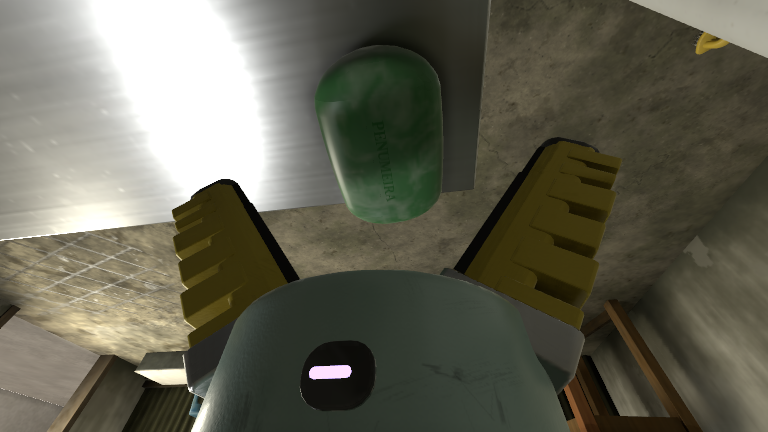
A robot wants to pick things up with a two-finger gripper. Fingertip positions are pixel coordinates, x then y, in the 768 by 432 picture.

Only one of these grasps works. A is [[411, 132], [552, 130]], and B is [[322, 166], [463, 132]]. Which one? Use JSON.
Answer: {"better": "B", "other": "finger_hits_object"}

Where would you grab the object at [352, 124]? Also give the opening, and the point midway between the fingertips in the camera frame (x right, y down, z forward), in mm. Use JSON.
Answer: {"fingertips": [[313, 144], [462, 126]], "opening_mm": 76, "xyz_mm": [1, -41, 144]}

